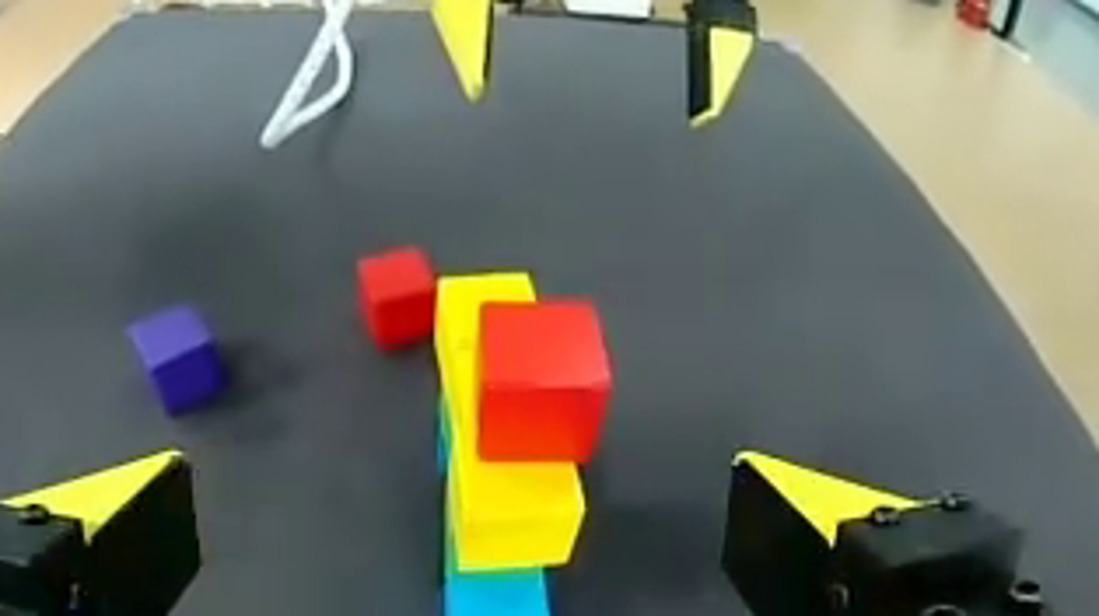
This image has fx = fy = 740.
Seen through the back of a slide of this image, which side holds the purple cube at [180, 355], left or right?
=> right
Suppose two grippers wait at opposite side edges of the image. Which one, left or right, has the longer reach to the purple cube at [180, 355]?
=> right
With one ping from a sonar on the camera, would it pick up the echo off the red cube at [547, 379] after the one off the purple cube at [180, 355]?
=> no
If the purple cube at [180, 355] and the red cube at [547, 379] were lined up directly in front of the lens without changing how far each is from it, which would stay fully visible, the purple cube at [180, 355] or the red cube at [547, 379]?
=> the red cube
